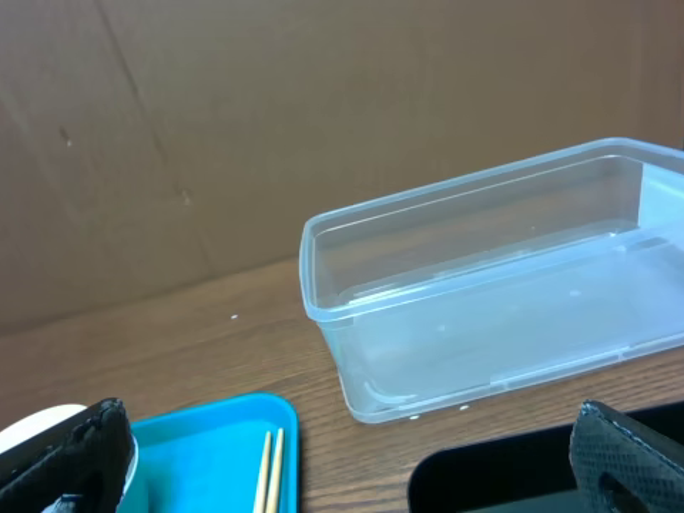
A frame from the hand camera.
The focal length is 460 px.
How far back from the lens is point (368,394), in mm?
339 millimeters

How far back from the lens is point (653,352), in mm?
330 millimeters

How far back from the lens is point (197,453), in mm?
357 millimeters

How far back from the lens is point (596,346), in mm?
333 millimeters

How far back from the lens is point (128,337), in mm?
562 millimeters

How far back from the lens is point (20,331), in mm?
667 millimeters

